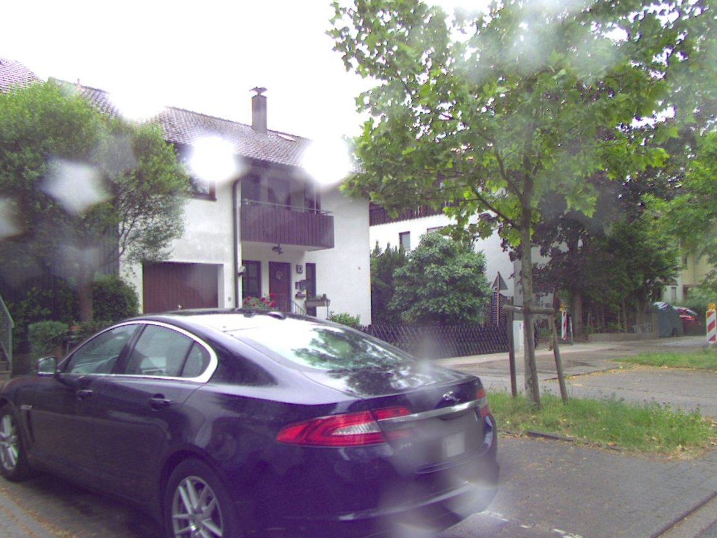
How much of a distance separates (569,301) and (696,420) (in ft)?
69.8

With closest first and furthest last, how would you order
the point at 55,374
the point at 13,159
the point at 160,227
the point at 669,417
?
the point at 55,374 < the point at 669,417 < the point at 13,159 < the point at 160,227

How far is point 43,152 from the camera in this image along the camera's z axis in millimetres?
10312

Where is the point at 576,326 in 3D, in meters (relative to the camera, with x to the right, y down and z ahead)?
(7.95, 2.07, 23.72)

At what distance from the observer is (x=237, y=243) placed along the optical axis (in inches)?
685

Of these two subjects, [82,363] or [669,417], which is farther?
[669,417]

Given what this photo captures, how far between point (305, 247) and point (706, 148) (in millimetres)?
11356

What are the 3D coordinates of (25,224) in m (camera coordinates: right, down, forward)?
(-5.70, -0.74, 10.09)

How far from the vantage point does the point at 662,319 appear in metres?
30.0

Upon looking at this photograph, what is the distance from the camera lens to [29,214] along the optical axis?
1210 cm

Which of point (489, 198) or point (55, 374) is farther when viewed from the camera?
point (489, 198)

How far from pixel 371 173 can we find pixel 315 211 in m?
12.9

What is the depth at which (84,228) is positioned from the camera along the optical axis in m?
10.8

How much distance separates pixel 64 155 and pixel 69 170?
898 millimetres

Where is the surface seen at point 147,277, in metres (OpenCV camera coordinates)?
(-5.55, 0.21, 15.71)

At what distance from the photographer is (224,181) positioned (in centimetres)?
1725

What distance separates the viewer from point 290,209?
20.6 meters

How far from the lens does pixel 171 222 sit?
42.8ft

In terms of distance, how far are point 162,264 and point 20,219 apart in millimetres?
5352

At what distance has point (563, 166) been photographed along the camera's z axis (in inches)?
353

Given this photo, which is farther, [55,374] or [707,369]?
[707,369]

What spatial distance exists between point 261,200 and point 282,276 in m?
2.49

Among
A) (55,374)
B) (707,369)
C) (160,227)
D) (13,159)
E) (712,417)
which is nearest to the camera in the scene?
(55,374)
